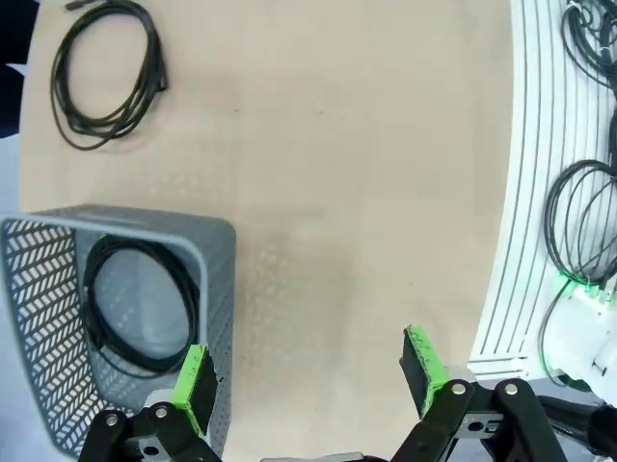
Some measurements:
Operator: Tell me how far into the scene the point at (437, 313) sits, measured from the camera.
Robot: ~37.2 cm
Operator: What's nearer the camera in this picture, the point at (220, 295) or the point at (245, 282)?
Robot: the point at (220, 295)
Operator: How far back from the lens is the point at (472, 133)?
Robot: ~32.2 cm
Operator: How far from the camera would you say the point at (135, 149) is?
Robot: ~32.4 cm
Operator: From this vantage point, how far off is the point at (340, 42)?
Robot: ~30.0 cm
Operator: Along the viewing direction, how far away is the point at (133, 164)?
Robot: ~32.8 cm
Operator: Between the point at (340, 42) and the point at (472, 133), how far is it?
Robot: ~16.3 cm
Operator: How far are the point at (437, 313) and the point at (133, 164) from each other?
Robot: ~37.1 cm
